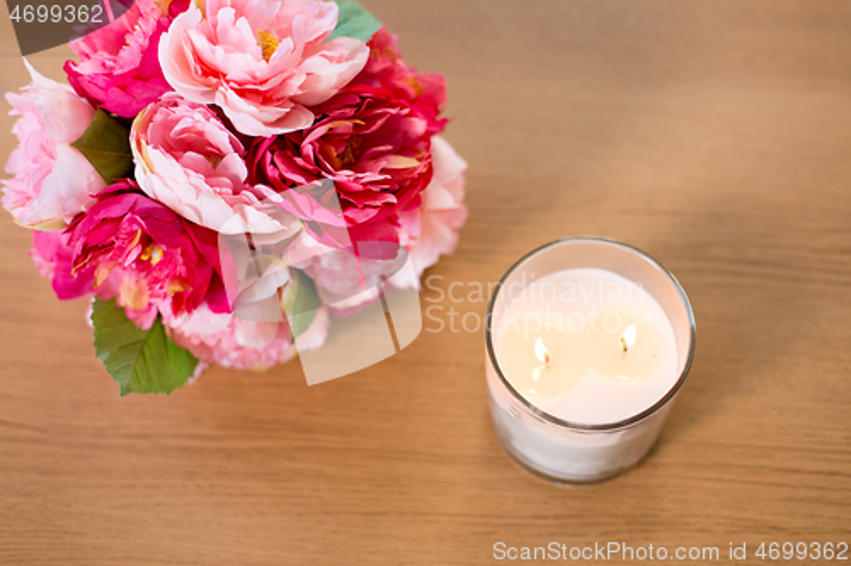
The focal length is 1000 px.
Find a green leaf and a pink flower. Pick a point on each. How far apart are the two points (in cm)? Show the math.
Green leaf: pixel (138, 352), depth ≈ 41.5 cm
Pink flower: pixel (349, 169), depth ≈ 39.4 cm
Gap across the image ≈ 11.6 cm
Depth gap = 41.5 - 39.4 = 2.1 cm
Total distance = sqrt(gap across the image^2 + depth gap^2) = sqrt(11.6^2 + 2.1^2) = 11.8 cm
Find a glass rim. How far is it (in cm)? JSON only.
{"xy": [565, 422], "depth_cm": 37.6}
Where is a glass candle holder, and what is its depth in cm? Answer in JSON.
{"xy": [586, 357], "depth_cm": 42.3}
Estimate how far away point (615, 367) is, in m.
0.419
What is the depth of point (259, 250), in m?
0.392
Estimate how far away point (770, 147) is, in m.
0.501
